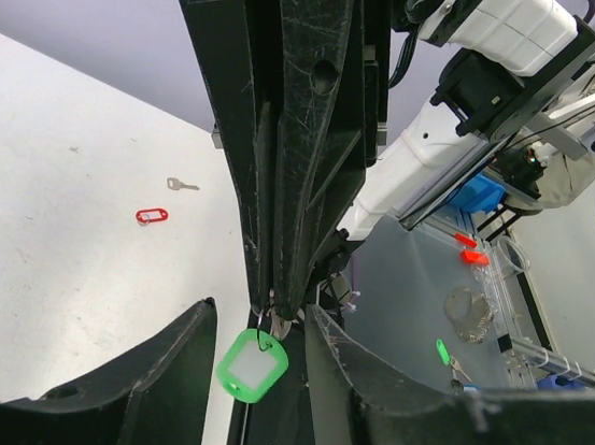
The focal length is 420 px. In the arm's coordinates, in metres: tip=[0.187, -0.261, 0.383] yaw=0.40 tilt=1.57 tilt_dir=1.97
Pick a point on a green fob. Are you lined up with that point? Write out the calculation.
Green fob: pixel (256, 360)
Going straight down, the gripper lands at: (258, 311)
Gap right in the image ≈ 0.008 m
Gap up in the image ≈ -0.009 m
Image right, in the arm's axes = (cos(yaw), sin(yaw)) = (cos(0.40), sin(0.40)) = (0.921, 0.389)
Image up, in the arm's axes = (-sin(yaw), cos(yaw)) = (-0.389, 0.921)
Move = gap right * image right + gap up * image up = 0.008 * (0.921, 0.389) + (-0.009) * (-0.389, 0.921) = (0.011, -0.005) m
Target = tip + move = (0.187, -0.261) + (0.011, -0.005) = (0.198, -0.266) m
Length of the move = sqrt(0.011^2 + (-0.005)^2) = 0.012 m
Lined up (within 0.02 m)? 0.012 < 0.02, so yes
